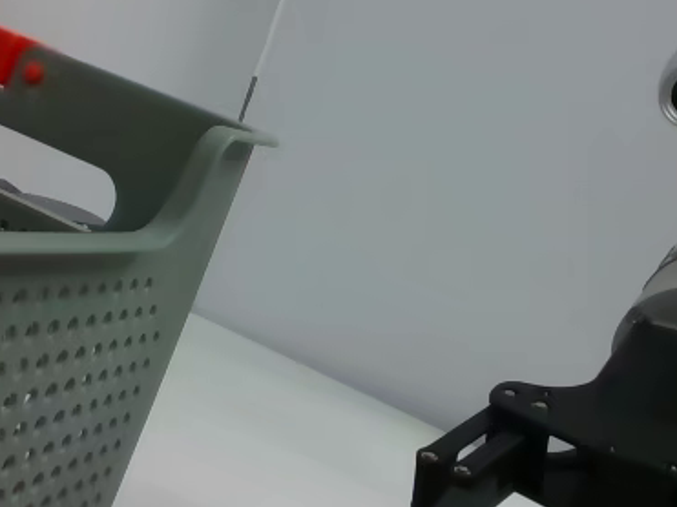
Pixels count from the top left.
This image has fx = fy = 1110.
Between pixel (x=265, y=362) and pixel (x=176, y=416), the greater distance from the camera belongs to pixel (x=265, y=362).
The photo places pixel (x=90, y=117) at a depth of 43.7 cm.
Judging by eye, pixel (x=62, y=429) is 32.8 cm from the camera.
Of pixel (x=154, y=416) and pixel (x=88, y=152), the shallower in depth is pixel (x=88, y=152).
Along the camera's viewing axis, pixel (x=311, y=296) is 91.0 cm out.
